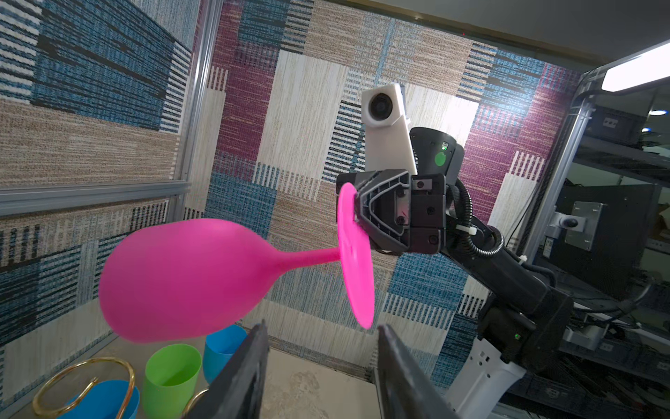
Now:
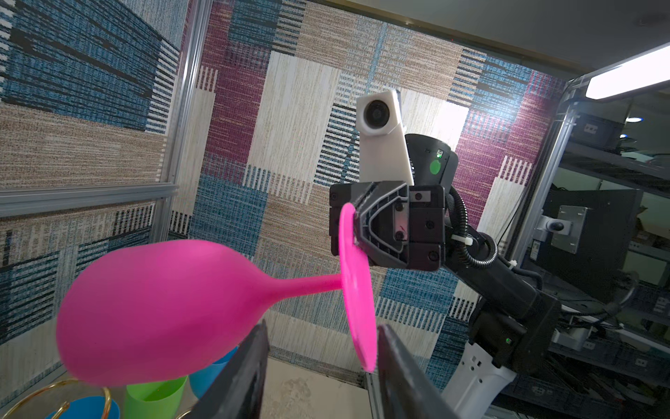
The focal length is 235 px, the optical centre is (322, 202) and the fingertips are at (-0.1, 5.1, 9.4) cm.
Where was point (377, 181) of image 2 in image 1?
[380, 169]
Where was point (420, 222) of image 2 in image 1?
[421, 209]
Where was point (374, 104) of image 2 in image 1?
[379, 98]
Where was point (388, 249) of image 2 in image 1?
[388, 231]
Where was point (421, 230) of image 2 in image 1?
[422, 215]
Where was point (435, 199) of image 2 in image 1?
[436, 187]
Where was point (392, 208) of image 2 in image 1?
[393, 194]
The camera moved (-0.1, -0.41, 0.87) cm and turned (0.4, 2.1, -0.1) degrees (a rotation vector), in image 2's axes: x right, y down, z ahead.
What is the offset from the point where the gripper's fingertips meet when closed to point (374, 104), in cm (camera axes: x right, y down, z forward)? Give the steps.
Same point in image 1: (379, 98)
Lens distortion: small
Corrected for the turn = (379, 98) rotated by (-0.4, -2.1, 0.1) degrees = (370, 101)
Disparity in x = 370 − 374 = -4 px, too small to triangulate
Depth by eye ≈ 20.0 cm
Right of the camera ≈ 4.5 cm
Down from the camera ≈ -7.8 cm
Offset = (right, down, depth) − fingertips = (4.5, -7.8, 20.0) − (-0.1, 5.1, 9.4) = (4.6, -12.9, 10.6) cm
Would closing now pinch that exact spot? no
